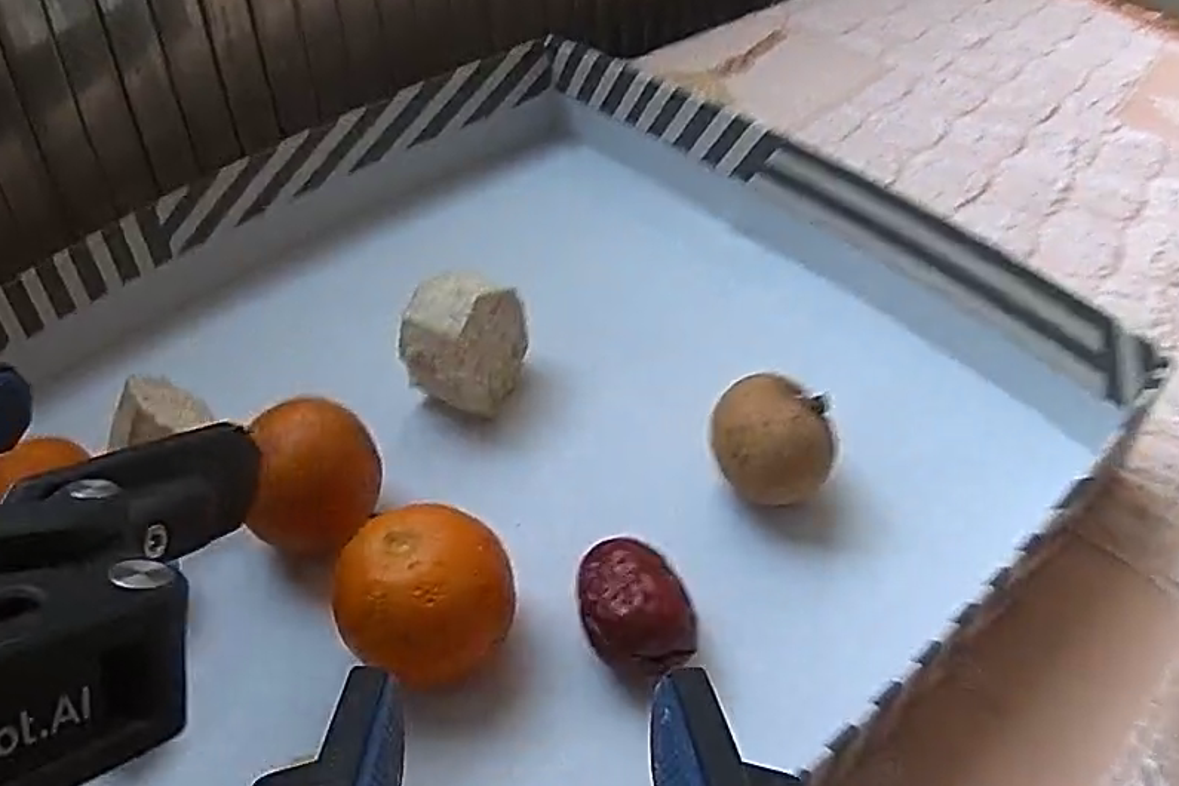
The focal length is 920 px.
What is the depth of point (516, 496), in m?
0.20
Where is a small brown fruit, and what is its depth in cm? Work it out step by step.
Position in the image: (771, 433)
Endpoints: (773, 374), (773, 506)
Apparent span = 506 − 374 = 132 px
Actual span ≈ 2.7 cm
Distance from the camera = focal length × actual span ÷ apparent span = 920 × 2.7 ÷ 132 = 18.8 cm
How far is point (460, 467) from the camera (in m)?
0.21
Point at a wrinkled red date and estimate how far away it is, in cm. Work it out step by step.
Position in the image: (632, 601)
Endpoints: (582, 622), (685, 588)
Apparent span = √((685 − 582)² + (622 − 588)²) = 108 px
Actual span ≈ 1.9 cm
Distance from the camera = focal length × actual span ÷ apparent span = 920 × 1.9 ÷ 108 = 16.2 cm
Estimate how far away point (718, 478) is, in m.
0.20
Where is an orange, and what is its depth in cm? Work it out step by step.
Position in the image: (426, 574)
Endpoints: (343, 550), (505, 634)
Apparent span = √((505 − 343)² + (634 − 550)²) = 182 px
Actual span ≈ 3.3 cm
Distance from the camera = focal length × actual span ÷ apparent span = 920 × 3.3 ÷ 182 = 16.7 cm
